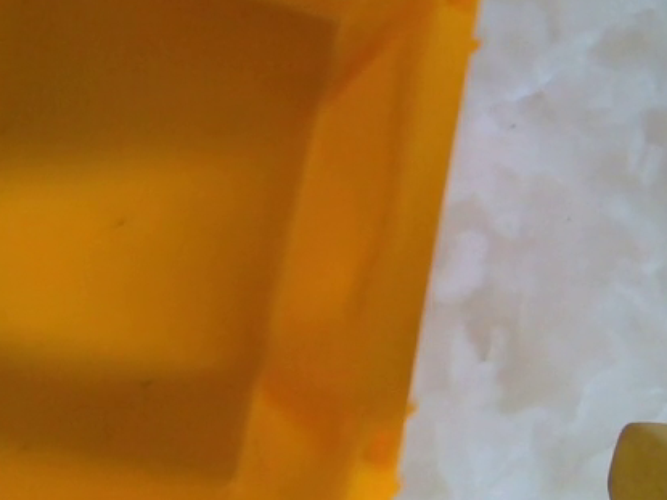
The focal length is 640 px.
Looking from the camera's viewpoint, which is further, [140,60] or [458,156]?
[458,156]

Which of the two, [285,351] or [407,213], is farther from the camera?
[285,351]

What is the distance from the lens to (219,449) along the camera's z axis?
18.0cm

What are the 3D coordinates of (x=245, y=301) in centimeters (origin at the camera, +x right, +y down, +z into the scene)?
(-2.6, 1.5, 18.4)

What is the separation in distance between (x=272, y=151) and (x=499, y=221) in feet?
0.257

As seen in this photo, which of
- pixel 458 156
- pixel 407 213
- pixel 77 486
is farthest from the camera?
pixel 458 156

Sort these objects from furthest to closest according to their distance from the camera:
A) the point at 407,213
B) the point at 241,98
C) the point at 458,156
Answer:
the point at 458,156 → the point at 241,98 → the point at 407,213

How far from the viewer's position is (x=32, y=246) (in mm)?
169

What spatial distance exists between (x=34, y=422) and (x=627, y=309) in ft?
0.626

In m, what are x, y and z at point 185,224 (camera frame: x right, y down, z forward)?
(-0.043, -0.007, 0.181)

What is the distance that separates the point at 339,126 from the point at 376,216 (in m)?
0.053

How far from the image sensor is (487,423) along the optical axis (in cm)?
20.6

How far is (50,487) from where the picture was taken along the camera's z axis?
0.522ft

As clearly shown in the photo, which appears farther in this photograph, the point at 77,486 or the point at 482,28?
the point at 482,28

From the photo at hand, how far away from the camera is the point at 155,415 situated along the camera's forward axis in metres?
0.176

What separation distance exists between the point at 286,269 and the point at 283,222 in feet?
0.046

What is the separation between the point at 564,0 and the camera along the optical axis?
224 mm

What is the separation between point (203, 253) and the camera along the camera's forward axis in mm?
182

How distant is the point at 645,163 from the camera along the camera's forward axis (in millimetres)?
229

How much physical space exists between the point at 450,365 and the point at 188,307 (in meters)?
0.084

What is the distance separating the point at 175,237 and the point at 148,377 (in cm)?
4.0

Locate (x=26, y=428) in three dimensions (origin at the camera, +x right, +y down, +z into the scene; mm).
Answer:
(-82, 48, 166)

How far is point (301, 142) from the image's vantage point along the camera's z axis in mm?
191
